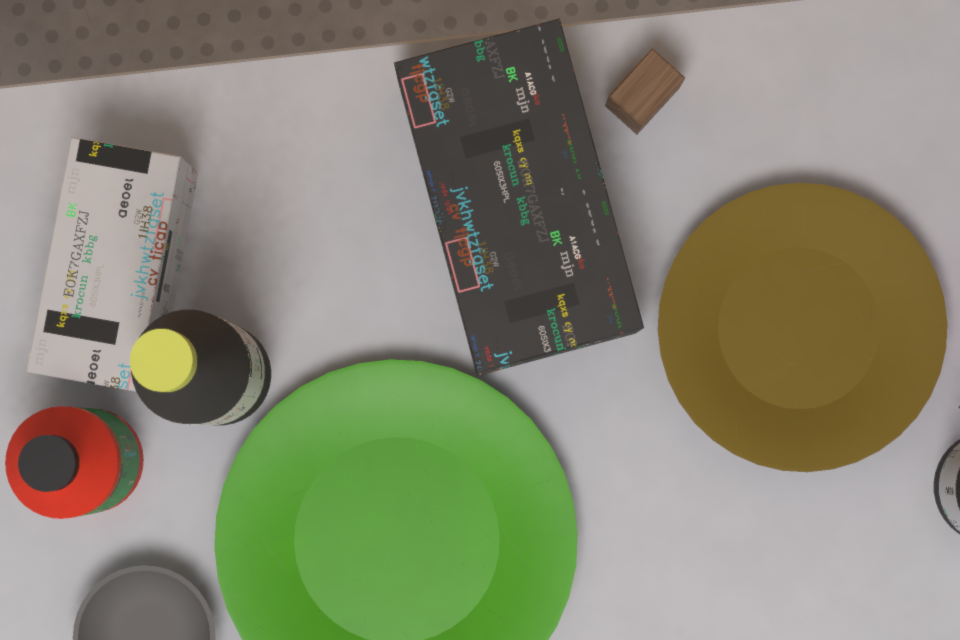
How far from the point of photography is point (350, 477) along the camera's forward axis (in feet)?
4.01

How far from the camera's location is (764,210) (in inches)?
48.06

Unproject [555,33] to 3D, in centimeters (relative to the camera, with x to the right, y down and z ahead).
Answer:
(4.2, -16.1, 117.3)

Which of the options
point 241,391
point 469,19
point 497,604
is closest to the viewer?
point 241,391

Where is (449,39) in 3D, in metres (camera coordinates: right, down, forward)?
(-0.018, -0.166, 1.241)

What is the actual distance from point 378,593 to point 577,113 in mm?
301

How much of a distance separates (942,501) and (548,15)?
31.96 inches

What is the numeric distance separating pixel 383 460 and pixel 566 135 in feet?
0.72

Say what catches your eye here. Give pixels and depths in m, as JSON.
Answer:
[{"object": "block", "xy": [644, 91], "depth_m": 1.200}, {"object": "bottle", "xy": [73, 461], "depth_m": 1.098}]

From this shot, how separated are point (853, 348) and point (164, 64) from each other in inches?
34.24

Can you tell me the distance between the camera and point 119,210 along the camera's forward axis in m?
1.16

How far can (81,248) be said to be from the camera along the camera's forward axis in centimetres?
115.8

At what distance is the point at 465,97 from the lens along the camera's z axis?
117.1 centimetres

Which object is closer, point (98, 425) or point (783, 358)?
point (98, 425)

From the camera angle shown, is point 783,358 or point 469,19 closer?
point 783,358

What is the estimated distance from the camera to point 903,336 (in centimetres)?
122.1

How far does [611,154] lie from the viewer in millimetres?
1237

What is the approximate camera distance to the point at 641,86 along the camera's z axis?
1.20 meters
